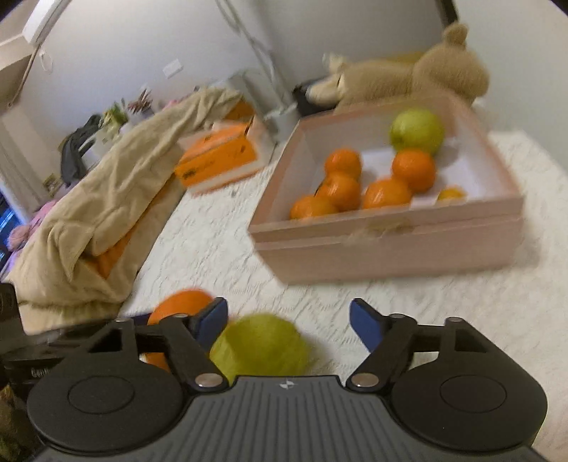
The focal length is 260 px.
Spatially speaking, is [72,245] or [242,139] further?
[242,139]

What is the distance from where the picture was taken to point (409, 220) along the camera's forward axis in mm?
144

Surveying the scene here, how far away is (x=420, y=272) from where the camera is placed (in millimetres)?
173

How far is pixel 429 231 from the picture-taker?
0.143 metres

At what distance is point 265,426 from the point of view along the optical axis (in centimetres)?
4.2

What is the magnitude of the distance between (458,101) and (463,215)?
0.162 m

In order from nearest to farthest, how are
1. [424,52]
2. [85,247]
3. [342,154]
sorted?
1. [342,154]
2. [85,247]
3. [424,52]

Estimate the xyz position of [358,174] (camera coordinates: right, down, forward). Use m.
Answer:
(0.074, -0.068, 0.268)

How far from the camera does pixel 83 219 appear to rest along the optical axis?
0.337 metres

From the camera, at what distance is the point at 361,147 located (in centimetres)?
31.5

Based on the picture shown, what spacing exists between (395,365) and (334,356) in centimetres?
11.6

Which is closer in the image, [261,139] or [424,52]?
[261,139]

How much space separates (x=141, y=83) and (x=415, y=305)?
236.3 cm

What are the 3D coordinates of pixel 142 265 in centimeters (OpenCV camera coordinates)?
(-23.3, 4.2, 38.1)

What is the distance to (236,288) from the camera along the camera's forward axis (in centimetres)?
25.4

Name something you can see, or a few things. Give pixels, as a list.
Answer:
- orange (178, 309)

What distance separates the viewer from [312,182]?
32.0 centimetres

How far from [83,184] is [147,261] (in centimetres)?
20.4
